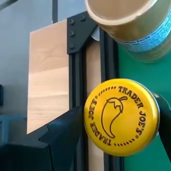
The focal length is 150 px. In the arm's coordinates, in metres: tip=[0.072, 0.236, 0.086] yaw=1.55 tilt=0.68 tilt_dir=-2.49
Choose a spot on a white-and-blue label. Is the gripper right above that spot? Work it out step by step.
White-and-blue label: pixel (150, 40)
Where the gripper would land: (114, 113)
Offset right in the picture ~ 0.025 m
Offset up in the picture ~ 0.062 m
Picture right, in the arm's axes = (cos(yaw), sin(yaw)) = (cos(1.55), sin(1.55)) = (0.021, 1.000)
Picture up, in the arm's axes = (-sin(yaw), cos(yaw)) = (-1.000, 0.021)
Move = offset right * picture right + offset up * picture up = 0.025 * (0.021, 1.000) + 0.062 * (-1.000, 0.021) = (-0.061, 0.026) m
Goal = tip + move = (0.072, 0.236) + (-0.061, 0.026) = (0.011, 0.262) m
Distance to move = sqrt((-0.061)**2 + 0.026**2) = 0.066 m
Lined up (within 0.02 m)? 0.066 >= 0.02, so no
